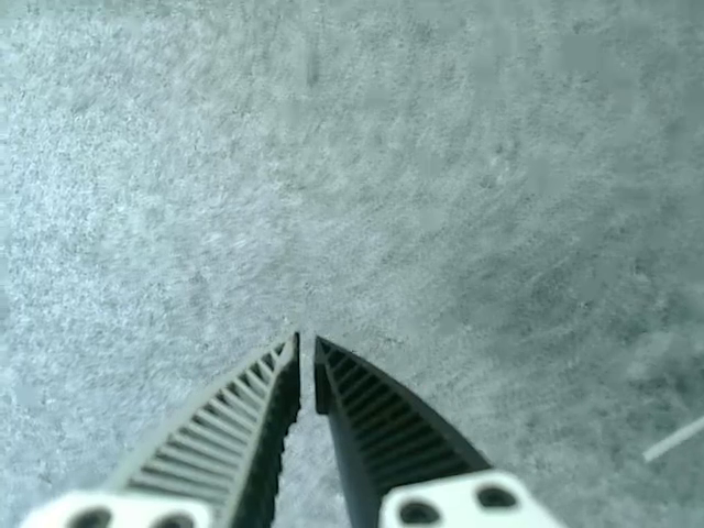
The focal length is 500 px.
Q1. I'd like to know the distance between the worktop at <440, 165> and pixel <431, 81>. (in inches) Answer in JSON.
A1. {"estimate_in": 1.4}

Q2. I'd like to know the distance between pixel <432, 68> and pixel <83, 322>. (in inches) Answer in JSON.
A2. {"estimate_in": 7.9}

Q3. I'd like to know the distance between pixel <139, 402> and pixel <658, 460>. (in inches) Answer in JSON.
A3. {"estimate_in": 8.3}

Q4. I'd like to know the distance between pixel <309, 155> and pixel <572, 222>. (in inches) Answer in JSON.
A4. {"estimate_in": 4.3}

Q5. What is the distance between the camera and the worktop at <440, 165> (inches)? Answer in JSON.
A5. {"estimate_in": 7.9}

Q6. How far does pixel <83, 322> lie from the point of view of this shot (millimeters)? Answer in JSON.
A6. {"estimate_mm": 242}

